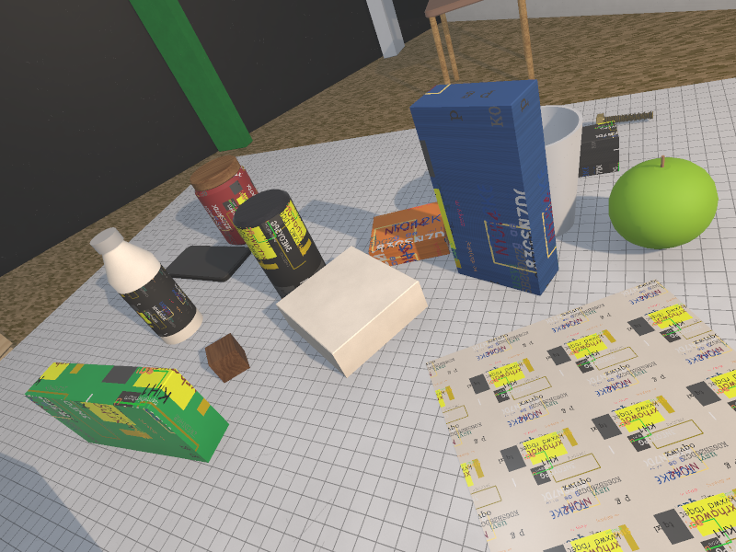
Operator: Determine whether the spot at [545, 543] is located at a distance greater than 41cm from the camera.
Robot: no
Operator: Need depth of the spot at [420, 304] from the camera. In centimeters, please.
Robot: ~45.5cm
Operator: Which object lies further away from the lens, the block at [226, 358] or the phone at [208, 262]?
Robot: the phone
Operator: Is the spot at [321, 234] at a shallower depth than the can at [278, 239]?
Robot: no
Operator: What's nearer the camera in this picture, the spot at [154, 442] or the bottle at [147, 287]?
Robot: the spot at [154, 442]
Operator: Depth of the spot at [348, 156] from the viewer (centimeters)?
Robot: ~80.3cm
Operator: Could you work out the distance between the block at [226, 358] and the can at [278, 239] (centimeters)?
Robot: ~13.2cm
